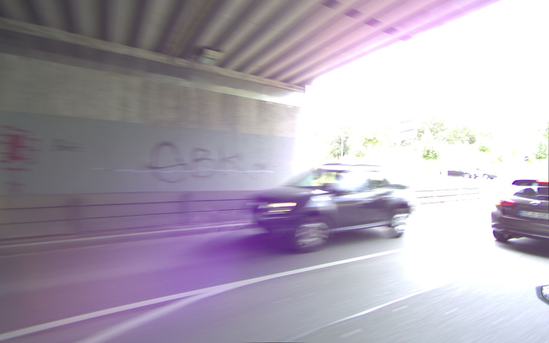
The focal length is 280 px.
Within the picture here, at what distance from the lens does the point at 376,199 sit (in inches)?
238

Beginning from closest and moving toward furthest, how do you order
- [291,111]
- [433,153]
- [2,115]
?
1. [2,115]
2. [291,111]
3. [433,153]

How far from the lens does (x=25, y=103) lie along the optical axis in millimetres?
6931

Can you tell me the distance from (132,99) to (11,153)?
3073 millimetres

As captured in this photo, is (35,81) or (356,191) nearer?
(356,191)

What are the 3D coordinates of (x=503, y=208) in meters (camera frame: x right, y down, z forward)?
(4.72, 0.70, 5.86)

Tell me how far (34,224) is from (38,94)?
12.1 feet

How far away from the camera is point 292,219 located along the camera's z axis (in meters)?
5.48

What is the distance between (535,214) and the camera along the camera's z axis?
17.8ft

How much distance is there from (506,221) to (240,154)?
7.51m

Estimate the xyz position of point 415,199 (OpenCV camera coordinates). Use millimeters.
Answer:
(3412, 605, 6903)

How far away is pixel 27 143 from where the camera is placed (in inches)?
274

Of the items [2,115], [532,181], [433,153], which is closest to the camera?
[532,181]

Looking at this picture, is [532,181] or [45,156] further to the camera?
[45,156]

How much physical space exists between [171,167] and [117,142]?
163 centimetres

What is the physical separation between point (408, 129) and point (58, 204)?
1471 cm

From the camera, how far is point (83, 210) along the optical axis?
562 cm

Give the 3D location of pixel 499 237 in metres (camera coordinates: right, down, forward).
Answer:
(5.06, 1.39, 6.39)

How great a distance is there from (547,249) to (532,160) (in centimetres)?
6038

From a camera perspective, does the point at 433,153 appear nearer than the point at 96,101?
No

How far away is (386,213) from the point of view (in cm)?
652

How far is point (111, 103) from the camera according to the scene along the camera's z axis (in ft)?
25.9

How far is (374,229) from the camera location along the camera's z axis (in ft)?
23.2
